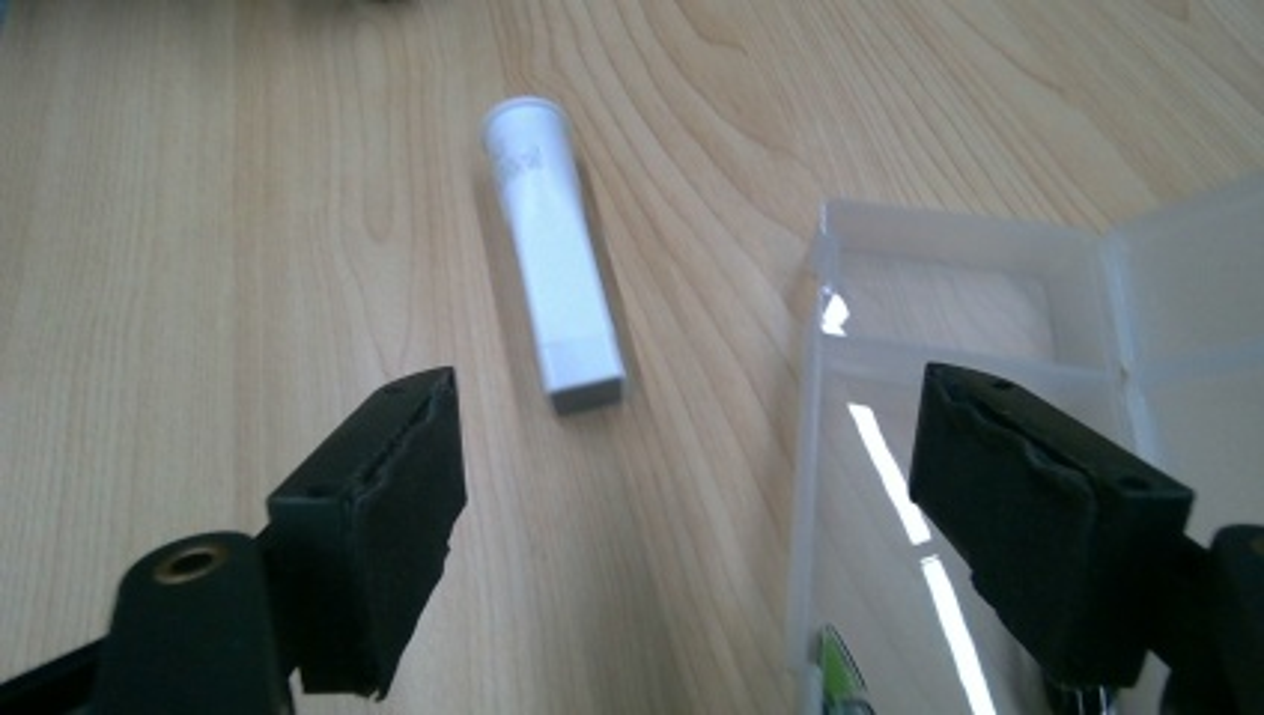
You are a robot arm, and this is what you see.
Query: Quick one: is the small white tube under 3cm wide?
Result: yep
